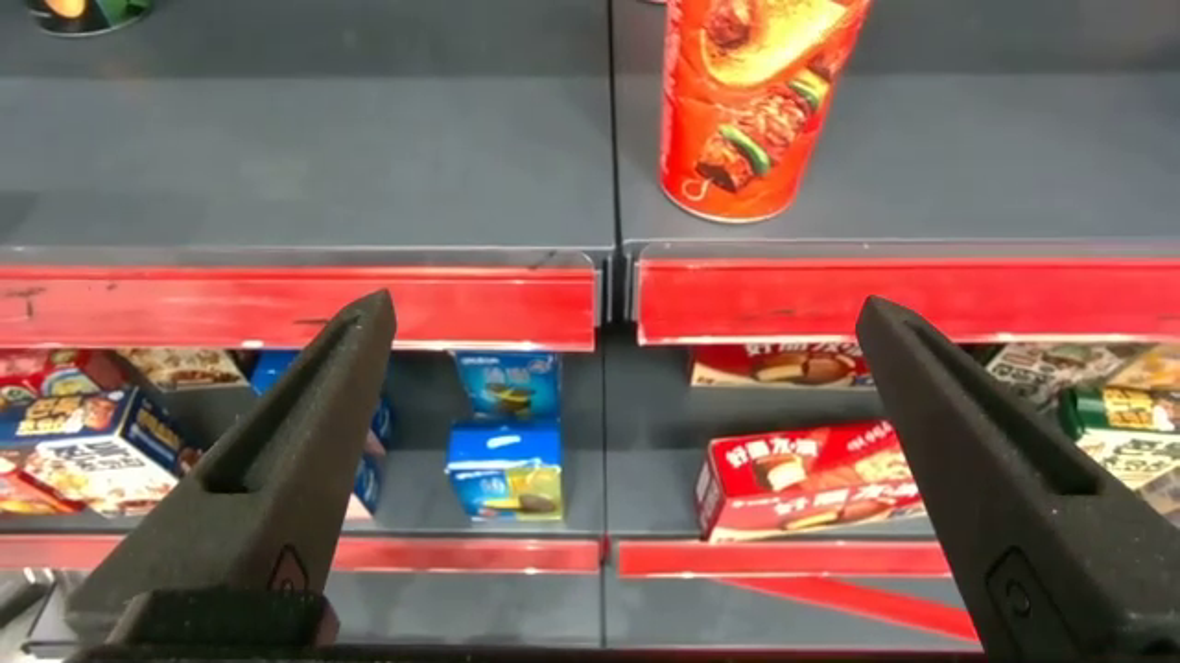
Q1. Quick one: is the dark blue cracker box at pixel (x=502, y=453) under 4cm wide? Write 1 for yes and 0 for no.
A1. 0

